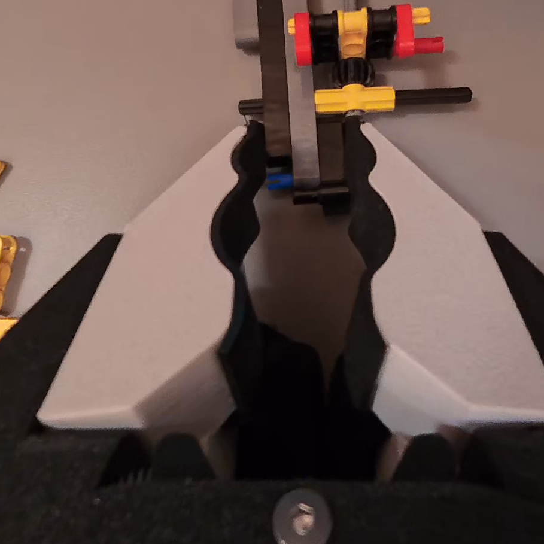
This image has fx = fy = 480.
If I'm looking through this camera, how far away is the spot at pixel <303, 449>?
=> Its depth is about 5.7in.
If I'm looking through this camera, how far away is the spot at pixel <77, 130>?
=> Its depth is about 6.1in.
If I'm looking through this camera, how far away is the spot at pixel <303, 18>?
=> Its depth is about 4.8in.
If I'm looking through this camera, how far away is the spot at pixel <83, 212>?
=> Its depth is about 6.0in.
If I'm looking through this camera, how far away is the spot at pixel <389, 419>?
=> Its depth is about 3.1in.
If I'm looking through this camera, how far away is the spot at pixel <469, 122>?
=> Its depth is about 5.6in.
